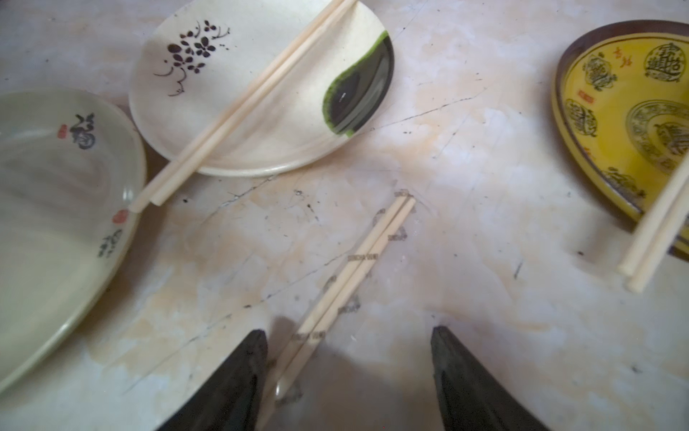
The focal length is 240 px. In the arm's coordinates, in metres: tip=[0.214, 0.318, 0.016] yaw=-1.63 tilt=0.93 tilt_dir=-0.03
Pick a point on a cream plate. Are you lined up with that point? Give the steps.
Cream plate: pixel (73, 159)
Where the gripper would land if lowered vertically: (348, 349)
Gap right in the image ≈ -0.156 m
Gap up in the image ≈ 0.087 m
Image right, in the arm's axes = (cos(yaw), sin(yaw)) = (cos(-1.63), sin(-1.63)) = (-0.059, -0.998)
Image up, in the arm's axes = (-sin(yaw), cos(yaw)) = (0.998, -0.059)
Move = gap right · image right + gap up · image up = -0.156 · (-0.059, -0.998) + 0.087 · (0.998, -0.059) = (0.096, 0.151) m
Goal = tip + move = (0.214, 0.318) + (0.096, 0.151) = (0.310, 0.469) m
Length of the move = √(0.096² + 0.151²) = 0.179 m
Lined up (within 0.02 m)? 0.179 ≥ 0.02, so no
